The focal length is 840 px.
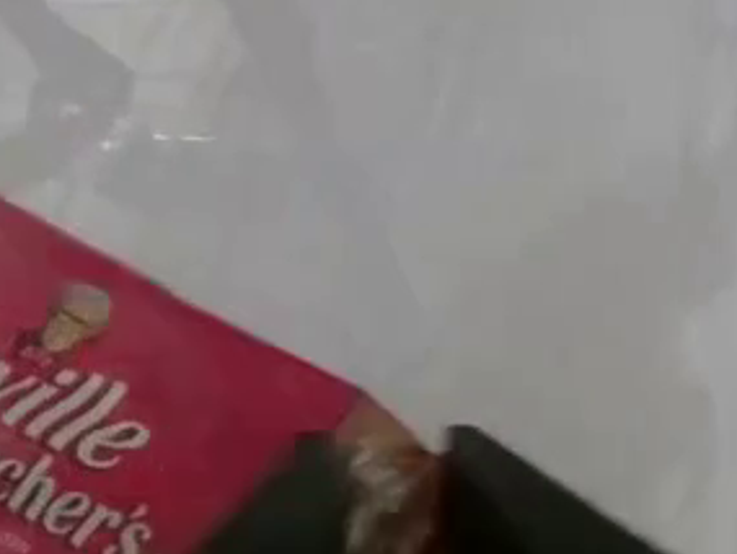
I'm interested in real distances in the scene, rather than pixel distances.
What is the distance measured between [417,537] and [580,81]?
0.076 metres

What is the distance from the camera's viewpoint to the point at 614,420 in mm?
100

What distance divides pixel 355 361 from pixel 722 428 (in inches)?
1.81

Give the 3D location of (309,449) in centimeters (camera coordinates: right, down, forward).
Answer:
(-0.7, 2.0, 9.5)

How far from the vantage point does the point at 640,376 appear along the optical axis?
10.3cm

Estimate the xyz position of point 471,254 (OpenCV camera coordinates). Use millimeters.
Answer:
(14, -3, 119)

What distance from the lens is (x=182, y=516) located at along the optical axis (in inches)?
3.75

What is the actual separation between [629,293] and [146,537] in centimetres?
6.7

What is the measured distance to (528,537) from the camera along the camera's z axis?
2.96 inches

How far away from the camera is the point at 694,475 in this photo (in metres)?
0.095

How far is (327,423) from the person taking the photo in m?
0.099

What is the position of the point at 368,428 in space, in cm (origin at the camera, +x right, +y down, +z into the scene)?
(0.0, 1.8, 10.1)

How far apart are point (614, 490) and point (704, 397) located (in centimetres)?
1.5

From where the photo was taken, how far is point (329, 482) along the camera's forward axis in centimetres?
8.9

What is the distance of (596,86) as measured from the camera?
0.133 m

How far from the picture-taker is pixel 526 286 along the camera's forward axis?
0.113 m
